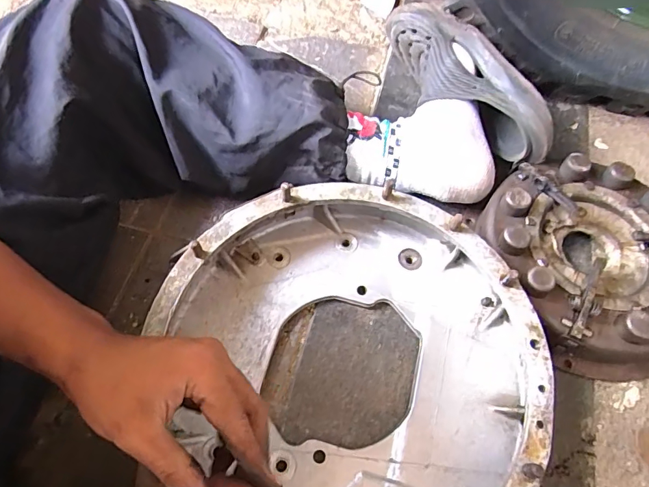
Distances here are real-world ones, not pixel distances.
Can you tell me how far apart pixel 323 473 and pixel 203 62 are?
17.01 inches

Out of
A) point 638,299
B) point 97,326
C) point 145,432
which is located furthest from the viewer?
point 638,299

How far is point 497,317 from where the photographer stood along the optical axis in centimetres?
45.1

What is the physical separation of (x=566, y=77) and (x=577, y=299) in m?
0.293

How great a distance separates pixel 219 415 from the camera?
0.274 m

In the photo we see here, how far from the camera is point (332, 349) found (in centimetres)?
46.5

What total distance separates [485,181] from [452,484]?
309 mm

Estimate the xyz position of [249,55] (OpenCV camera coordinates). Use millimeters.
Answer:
(-83, -210, 497)

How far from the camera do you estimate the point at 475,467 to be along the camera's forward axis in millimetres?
393

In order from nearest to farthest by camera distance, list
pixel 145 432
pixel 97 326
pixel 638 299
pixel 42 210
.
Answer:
pixel 145 432 < pixel 97 326 < pixel 42 210 < pixel 638 299

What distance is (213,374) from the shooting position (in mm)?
281

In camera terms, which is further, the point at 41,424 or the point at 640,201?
the point at 640,201

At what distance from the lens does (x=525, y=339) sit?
1.304 ft

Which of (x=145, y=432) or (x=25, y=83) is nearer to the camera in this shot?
(x=145, y=432)

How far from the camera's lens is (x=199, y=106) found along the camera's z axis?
465mm

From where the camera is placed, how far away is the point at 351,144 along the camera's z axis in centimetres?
50.4

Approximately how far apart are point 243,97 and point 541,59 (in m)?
0.369

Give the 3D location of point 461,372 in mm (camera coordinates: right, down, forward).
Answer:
(134, 126, 437)

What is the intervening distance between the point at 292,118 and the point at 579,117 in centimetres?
40.9

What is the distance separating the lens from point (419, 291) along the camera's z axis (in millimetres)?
473

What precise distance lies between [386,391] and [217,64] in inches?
15.44

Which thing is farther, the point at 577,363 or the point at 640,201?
the point at 640,201

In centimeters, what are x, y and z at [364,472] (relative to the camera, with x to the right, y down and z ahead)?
(3.5, 20.2, 39.8)
